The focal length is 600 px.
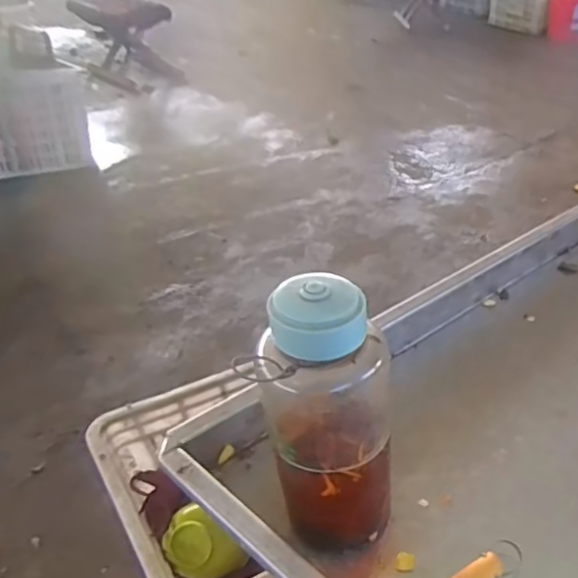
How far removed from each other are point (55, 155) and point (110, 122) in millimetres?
703

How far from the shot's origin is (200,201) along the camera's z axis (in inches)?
82.48

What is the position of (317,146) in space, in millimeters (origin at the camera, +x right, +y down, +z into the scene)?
(138, -486, 2368)

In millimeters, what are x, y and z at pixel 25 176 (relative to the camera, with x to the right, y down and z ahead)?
(-702, -280, 2100)

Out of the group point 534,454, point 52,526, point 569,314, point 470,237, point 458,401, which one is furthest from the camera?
point 470,237

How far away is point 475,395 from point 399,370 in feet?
0.316

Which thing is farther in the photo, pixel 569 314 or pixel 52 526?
pixel 52 526

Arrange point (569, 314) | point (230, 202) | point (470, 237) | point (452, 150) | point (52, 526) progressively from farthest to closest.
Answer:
point (452, 150)
point (230, 202)
point (470, 237)
point (52, 526)
point (569, 314)

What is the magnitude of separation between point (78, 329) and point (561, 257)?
106.0 centimetres

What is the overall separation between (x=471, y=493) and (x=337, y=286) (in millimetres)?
271

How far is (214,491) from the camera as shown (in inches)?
20.56

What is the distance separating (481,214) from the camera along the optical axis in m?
1.847

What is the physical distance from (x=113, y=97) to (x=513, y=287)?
2.337 metres

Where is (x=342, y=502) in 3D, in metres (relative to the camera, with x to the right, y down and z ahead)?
(0.044, 0.180, 0.490)

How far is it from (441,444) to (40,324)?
1120mm

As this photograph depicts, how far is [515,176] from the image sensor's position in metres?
2.078

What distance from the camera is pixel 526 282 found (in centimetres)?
83.3

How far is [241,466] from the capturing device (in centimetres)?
60.5

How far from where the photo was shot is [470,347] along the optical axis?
2.397 ft

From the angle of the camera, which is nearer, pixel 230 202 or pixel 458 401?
pixel 458 401

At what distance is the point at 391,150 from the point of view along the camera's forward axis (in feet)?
7.678

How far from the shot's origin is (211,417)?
0.602 m
